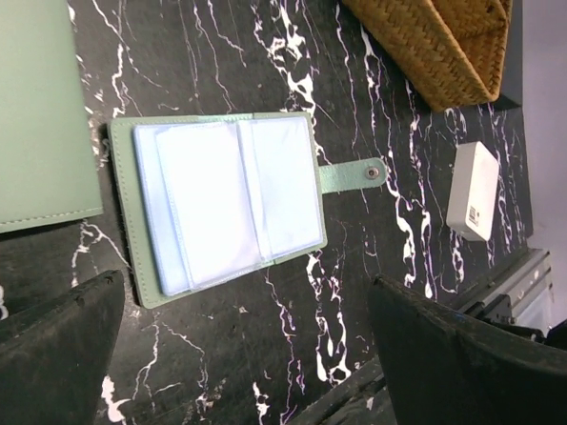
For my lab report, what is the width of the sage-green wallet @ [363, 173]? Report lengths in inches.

3.9 in

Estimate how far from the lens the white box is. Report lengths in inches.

18.1 in

